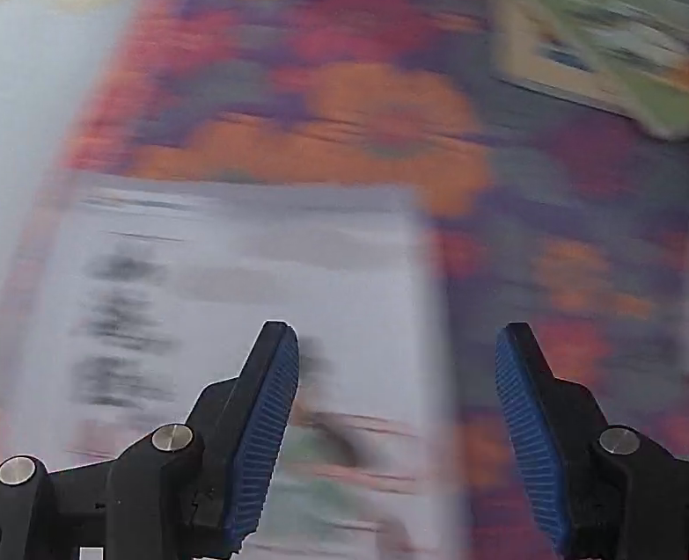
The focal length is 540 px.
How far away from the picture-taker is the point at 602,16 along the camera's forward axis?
14.31 inches

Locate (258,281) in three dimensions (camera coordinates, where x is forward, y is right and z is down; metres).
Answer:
(0.227, -0.036, 0.001)

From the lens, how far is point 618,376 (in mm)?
227

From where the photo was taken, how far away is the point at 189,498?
76mm

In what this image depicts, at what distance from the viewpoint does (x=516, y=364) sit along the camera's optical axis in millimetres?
105

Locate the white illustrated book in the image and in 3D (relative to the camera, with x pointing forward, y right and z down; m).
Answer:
[239, 315], at (0.217, -0.042, 0.015)

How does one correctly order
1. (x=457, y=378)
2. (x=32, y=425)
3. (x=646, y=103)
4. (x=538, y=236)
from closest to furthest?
(x=32, y=425) → (x=457, y=378) → (x=538, y=236) → (x=646, y=103)

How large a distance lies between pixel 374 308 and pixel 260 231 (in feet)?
0.199

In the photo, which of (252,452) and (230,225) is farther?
(230,225)

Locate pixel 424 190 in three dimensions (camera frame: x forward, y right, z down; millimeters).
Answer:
(272, 41, -46)

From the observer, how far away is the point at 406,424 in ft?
0.650

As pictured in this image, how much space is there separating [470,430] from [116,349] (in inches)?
5.71

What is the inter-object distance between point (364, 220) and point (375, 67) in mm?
129

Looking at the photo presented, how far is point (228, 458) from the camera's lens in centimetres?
8.3

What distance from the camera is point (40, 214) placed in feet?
0.841

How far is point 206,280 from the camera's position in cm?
22.5

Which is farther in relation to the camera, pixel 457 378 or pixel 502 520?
pixel 457 378

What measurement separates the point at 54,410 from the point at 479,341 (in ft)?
0.590
